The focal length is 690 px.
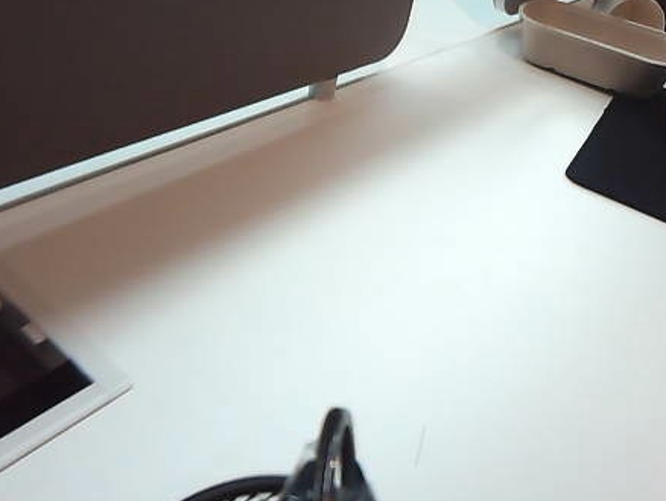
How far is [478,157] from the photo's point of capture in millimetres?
573

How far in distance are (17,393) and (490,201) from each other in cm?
34.0

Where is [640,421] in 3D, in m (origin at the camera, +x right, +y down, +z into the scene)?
(0.169, 0.094, 0.373)

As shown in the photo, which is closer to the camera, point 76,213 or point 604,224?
point 76,213

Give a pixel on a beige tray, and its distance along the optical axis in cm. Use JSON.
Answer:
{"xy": [599, 44], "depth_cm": 68.5}

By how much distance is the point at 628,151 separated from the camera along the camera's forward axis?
0.621 m

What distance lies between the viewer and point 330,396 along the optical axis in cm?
35.7

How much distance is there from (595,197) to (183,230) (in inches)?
13.00

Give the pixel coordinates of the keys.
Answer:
(335,485)

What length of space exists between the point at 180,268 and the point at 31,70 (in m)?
0.132

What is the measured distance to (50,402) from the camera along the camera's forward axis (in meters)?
0.334

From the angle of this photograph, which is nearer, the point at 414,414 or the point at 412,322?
the point at 414,414

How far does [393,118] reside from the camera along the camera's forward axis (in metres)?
0.603

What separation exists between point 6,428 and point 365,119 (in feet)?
1.228

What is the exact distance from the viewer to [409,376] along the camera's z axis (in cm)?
37.5

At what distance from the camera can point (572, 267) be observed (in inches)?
18.63

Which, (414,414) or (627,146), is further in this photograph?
(627,146)

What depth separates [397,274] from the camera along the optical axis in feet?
1.441

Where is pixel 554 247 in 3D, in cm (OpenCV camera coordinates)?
(16.0, -0.2, 48.8)
